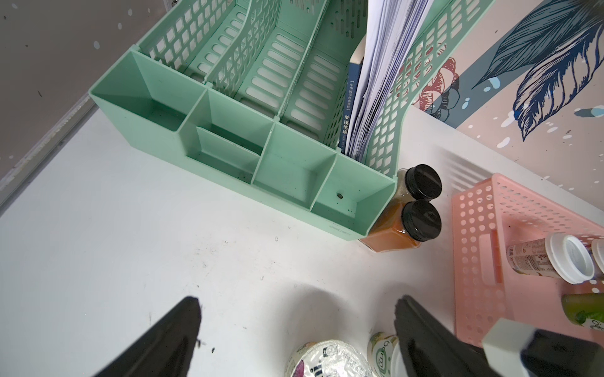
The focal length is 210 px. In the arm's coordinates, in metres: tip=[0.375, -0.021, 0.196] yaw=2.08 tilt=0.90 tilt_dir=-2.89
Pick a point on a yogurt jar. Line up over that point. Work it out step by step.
Yogurt jar: at (330, 357)
Going straight down, the gripper lands at: (252, 287)
Error right in the picture ~ 0.073 m
Error up in the picture ~ -0.058 m
Picture right, in the arm's axes = (cos(yaw), sin(yaw)) = (cos(2.08), sin(2.08)) = (-0.487, 0.873)
Picture up, in the arm's axes = (-sin(yaw), cos(yaw)) = (-0.873, -0.487)
Move = error right * picture right + error up * picture up = 0.073 * (-0.487, 0.873) + (-0.058) * (-0.873, -0.487) = (0.015, 0.092) m
Target = tip + move = (0.375, -0.021) + (0.015, 0.092) = (0.390, 0.071) m
Length of the move = sqrt(0.015**2 + 0.092**2) = 0.093 m
Lined up before moving (within 0.02 m)? 0.093 >= 0.02, so no
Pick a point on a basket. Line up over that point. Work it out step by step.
Basket: at (250, 49)
Going straight down, the gripper lands at: (252, 287)
Error right in the picture ~ -0.034 m
Error up in the picture ~ 0.314 m
Picture right, in the arm's axes = (cos(yaw), sin(yaw)) = (cos(2.08), sin(2.08)) = (-0.487, 0.873)
Picture up, in the arm's axes = (-sin(yaw), cos(yaw)) = (-0.873, -0.487)
Move = error right * picture right + error up * picture up = -0.034 * (-0.487, 0.873) + 0.314 * (-0.873, -0.487) = (-0.258, -0.183) m
Target = tip + move = (0.375, -0.021) + (-0.258, -0.183) = (0.117, -0.204) m
Length of the move = sqrt((-0.258)**2 + (-0.183)**2) = 0.316 m
Lined up before moving (within 0.02 m)? 0.316 >= 0.02, so no
